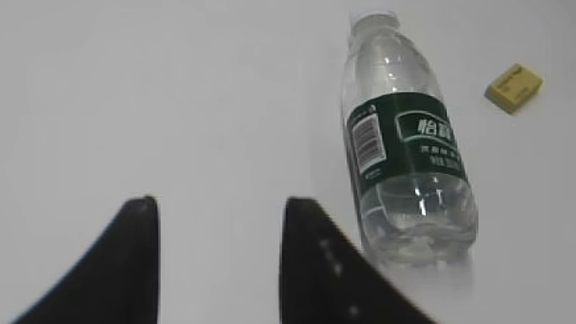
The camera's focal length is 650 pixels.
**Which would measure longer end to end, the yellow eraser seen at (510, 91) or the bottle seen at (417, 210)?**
The bottle

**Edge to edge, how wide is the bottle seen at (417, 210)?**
0.059 m

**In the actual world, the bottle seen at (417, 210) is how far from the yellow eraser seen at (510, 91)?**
0.146 m

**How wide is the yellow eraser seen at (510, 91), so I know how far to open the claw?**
0.022 m

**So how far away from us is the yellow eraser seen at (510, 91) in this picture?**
0.435 m

